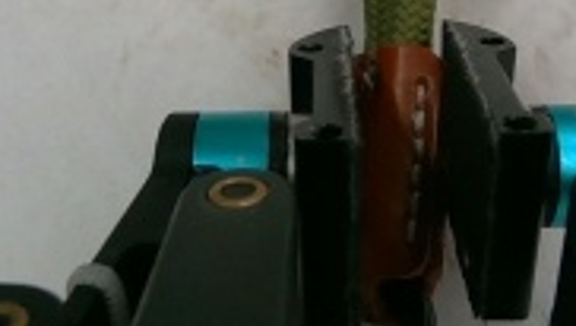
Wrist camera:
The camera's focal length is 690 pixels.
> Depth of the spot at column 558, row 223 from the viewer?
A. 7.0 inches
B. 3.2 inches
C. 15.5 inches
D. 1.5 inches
B. 3.2 inches
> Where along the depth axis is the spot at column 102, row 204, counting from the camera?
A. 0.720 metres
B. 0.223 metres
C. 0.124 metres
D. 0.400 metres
C. 0.124 metres
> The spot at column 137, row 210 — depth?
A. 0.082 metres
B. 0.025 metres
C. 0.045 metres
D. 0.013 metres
A. 0.082 metres
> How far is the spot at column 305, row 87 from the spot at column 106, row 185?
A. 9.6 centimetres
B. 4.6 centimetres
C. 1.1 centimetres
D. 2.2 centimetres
B. 4.6 centimetres
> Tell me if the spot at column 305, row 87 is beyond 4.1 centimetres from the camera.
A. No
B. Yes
B. Yes
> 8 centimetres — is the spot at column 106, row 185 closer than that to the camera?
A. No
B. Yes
A. No
